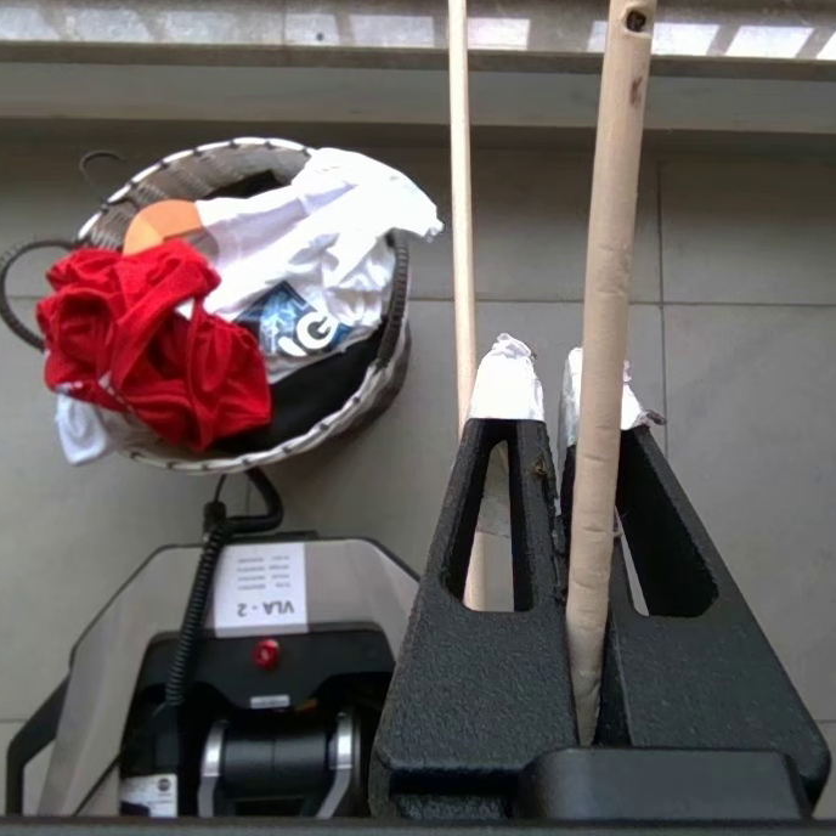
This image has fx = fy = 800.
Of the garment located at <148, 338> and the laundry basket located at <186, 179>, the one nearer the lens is the garment.
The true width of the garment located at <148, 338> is 187 millimeters.
